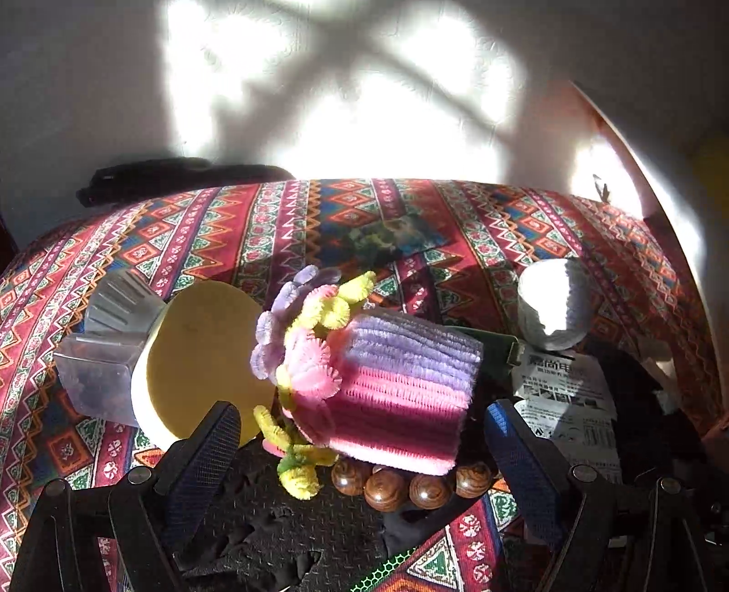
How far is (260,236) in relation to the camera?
269 mm

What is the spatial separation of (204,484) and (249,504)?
6.7cm

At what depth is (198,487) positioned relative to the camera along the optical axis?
6.2 centimetres

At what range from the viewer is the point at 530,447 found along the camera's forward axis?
7.0 centimetres

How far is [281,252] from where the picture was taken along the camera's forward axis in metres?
0.25

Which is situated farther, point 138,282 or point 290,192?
point 290,192

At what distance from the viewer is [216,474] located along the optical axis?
0.07 meters

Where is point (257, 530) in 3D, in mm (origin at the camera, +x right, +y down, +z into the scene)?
(-52, 113, 102)

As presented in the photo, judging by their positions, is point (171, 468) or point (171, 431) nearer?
point (171, 468)

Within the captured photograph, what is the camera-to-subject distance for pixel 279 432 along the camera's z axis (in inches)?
4.42

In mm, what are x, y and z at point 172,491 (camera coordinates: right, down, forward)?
(-51, 50, 52)

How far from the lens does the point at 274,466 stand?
12.9 cm

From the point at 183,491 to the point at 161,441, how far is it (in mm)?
65

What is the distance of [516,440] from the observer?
77 mm

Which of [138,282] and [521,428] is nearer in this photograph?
[521,428]

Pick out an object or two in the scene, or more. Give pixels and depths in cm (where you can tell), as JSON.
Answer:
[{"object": "clear handle", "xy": [102, 373]}, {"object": "printed battery pack", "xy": [565, 401]}, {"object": "white roll", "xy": [551, 300]}, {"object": "wooden bead bracelet", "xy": [410, 487]}, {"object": "dark card", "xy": [391, 237]}, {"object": "black perforated mat", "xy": [283, 519], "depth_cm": 10.9}]

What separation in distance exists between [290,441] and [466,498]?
0.09m
